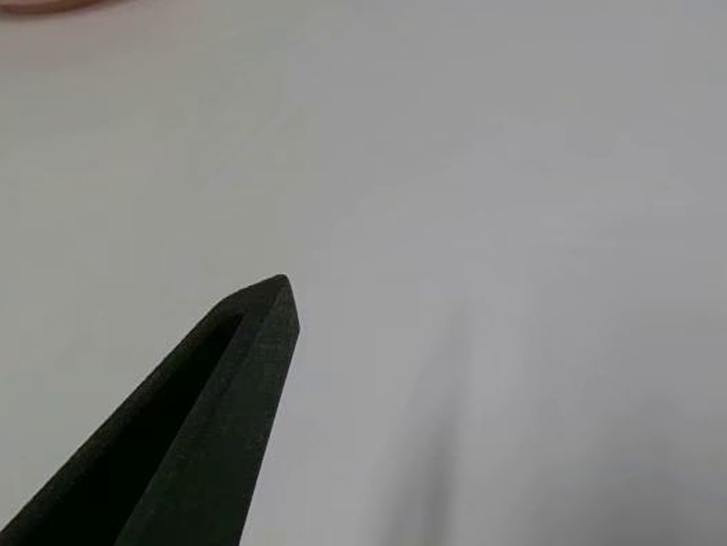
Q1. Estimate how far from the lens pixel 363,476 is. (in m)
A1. roughly 0.234 metres

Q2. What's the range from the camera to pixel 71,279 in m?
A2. roughly 0.319 metres

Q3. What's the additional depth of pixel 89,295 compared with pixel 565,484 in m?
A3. roughly 0.091 metres

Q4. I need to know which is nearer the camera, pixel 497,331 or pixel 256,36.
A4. pixel 497,331

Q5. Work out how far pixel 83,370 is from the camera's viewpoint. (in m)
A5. roughly 0.283 metres

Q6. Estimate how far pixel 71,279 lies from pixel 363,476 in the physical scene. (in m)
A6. roughly 0.135 metres

